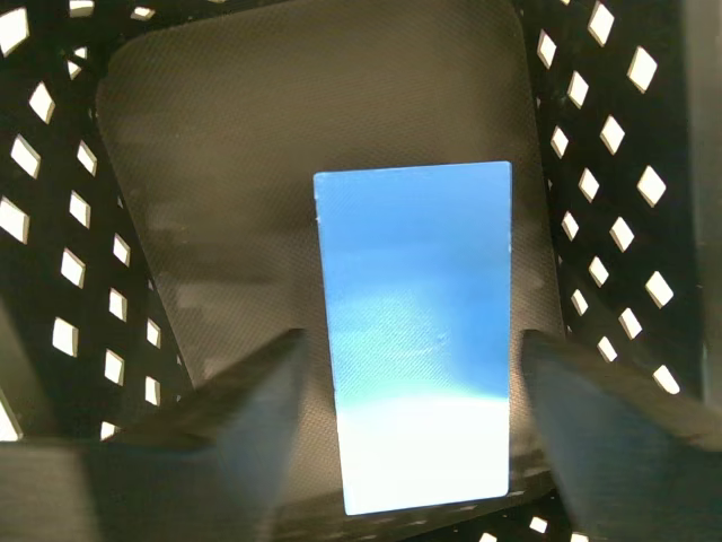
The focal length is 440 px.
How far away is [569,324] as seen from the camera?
0.471ft

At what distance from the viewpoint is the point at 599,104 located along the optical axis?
103 mm

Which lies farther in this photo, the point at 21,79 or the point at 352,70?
the point at 352,70

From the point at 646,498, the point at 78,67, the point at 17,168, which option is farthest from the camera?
the point at 78,67

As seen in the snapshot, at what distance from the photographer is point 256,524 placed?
77 millimetres

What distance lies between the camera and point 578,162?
11.7cm

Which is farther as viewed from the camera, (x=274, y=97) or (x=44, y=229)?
(x=274, y=97)

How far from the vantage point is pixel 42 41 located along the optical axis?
9.3 centimetres

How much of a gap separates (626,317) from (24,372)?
13.4 centimetres

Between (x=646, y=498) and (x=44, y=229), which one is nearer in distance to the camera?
(x=646, y=498)

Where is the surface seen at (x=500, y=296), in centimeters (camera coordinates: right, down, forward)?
(2.8, 0.5, 9.7)

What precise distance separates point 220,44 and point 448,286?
0.291ft

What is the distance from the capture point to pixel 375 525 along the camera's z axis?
0.510 feet

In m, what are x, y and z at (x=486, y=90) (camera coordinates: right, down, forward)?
(0.034, -0.054, 0.128)

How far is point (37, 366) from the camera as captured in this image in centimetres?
8.1

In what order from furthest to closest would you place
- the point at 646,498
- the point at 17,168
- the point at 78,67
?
1. the point at 78,67
2. the point at 17,168
3. the point at 646,498

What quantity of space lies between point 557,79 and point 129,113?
11.6 cm

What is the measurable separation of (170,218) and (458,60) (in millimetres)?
94

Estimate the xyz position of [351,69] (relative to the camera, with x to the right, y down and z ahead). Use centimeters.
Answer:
(-0.5, -5.7, 12.3)

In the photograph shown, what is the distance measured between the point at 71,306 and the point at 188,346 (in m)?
0.05

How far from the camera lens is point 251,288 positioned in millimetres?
134

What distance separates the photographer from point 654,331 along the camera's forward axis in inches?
4.16
